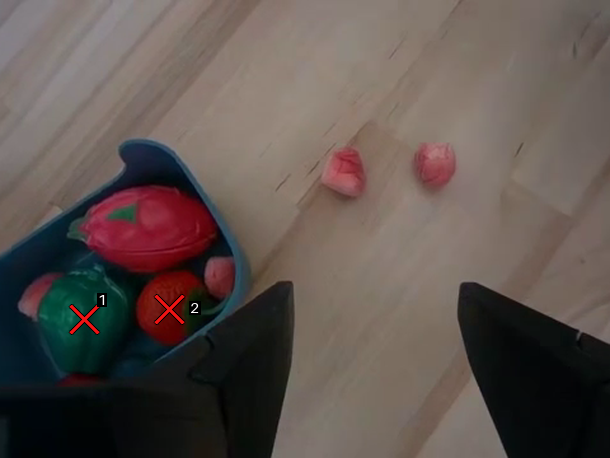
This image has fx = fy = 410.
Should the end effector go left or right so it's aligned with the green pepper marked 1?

left

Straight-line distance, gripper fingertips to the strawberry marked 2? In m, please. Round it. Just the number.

0.15

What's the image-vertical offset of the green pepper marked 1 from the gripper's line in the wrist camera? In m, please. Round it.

down by 0.06

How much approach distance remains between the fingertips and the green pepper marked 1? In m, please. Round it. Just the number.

0.09

